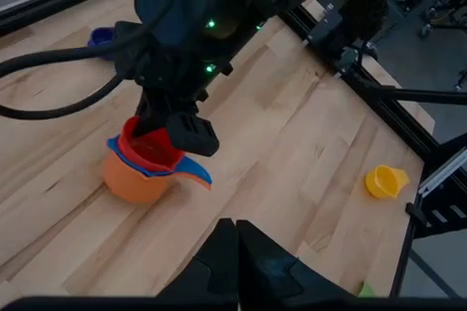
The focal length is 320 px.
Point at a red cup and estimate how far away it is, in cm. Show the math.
Pixel: (148, 150)
Endpoints: (121, 133), (179, 160)
Apparent size = √((179 - 121)² + (160 - 133)²) = 64 px
Real size ≈ 7.2 cm
Depth = focal length × real size / apparent size = 320 × 7.2 / 64 = 36.0 cm
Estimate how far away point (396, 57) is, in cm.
279.3
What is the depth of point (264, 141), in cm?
57.6
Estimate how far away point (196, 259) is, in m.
0.075
